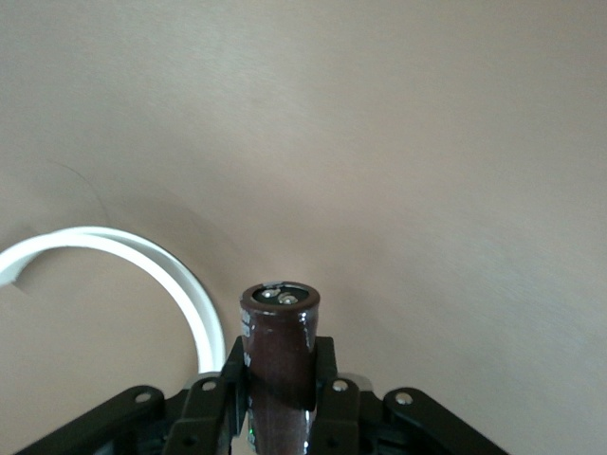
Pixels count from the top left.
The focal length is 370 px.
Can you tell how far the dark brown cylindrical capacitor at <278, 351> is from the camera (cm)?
Somewhere near 12.5 cm.
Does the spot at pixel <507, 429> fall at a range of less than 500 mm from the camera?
yes
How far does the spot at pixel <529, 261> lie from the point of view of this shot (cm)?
Somewhere near 22.2 cm.
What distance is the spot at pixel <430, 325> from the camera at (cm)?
Approximately 23.4 cm.
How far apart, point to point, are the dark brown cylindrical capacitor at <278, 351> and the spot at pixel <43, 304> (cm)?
It comes to 21.1 cm.
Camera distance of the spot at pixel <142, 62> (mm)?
About 214 mm.
